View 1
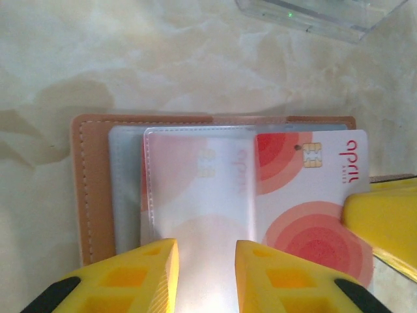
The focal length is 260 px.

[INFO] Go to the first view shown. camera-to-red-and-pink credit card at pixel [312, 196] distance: 0.12 m.
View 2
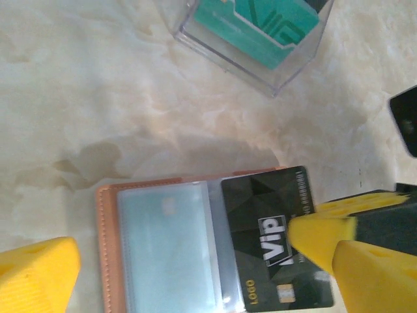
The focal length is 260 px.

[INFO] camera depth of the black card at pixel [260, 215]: 0.16 m.
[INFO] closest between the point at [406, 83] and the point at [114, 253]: The point at [114, 253].
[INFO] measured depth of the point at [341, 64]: 0.30 m.
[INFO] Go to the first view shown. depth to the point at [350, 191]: 0.12 m.
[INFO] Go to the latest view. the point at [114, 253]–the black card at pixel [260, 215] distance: 0.09 m.
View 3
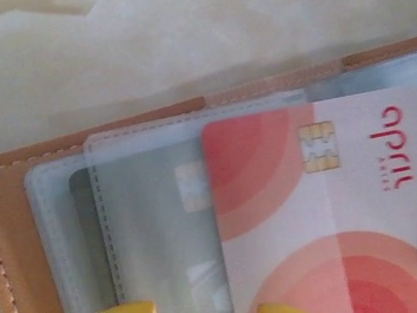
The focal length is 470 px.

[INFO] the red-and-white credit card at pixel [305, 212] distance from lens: 0.11 m.
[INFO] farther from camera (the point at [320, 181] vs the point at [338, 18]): The point at [338, 18].
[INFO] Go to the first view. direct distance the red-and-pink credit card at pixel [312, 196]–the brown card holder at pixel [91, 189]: 0.09 m.
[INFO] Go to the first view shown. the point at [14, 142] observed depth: 0.08 m.
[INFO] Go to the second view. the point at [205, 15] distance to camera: 0.20 m.
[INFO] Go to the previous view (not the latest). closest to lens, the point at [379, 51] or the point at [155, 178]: The point at [155, 178].
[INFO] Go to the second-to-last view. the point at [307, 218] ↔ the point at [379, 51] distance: 0.32 m.
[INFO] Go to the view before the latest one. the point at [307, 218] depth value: 0.14 m.
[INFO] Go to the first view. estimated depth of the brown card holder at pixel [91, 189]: 0.09 m.
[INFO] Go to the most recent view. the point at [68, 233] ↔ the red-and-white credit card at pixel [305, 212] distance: 0.05 m.
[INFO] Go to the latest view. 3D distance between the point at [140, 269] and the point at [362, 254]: 0.05 m.
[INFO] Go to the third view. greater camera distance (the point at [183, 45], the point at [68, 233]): The point at [183, 45].
